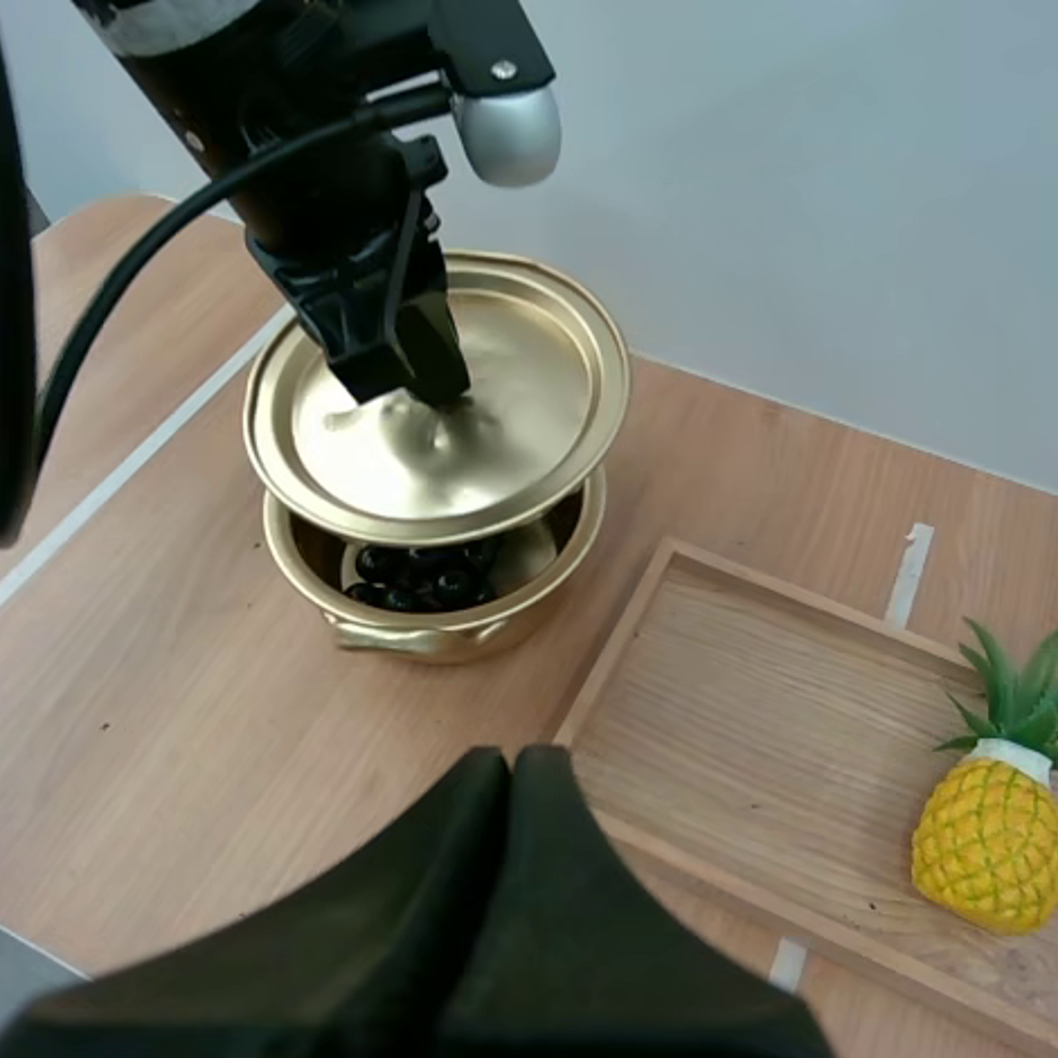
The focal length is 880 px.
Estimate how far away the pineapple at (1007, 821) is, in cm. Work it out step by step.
True size ≈ 12.9 cm
Opposite edges: (982, 926), (1056, 629)
Size in the image = √((1056 − 982)² + (926 − 629)²) = 306 px
Distance = focal length × true size ÷ size in the image = 880 × 12.9 ÷ 306 = 37.1 cm
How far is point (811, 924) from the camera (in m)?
0.36
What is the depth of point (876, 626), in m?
0.45
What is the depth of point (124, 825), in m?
0.40
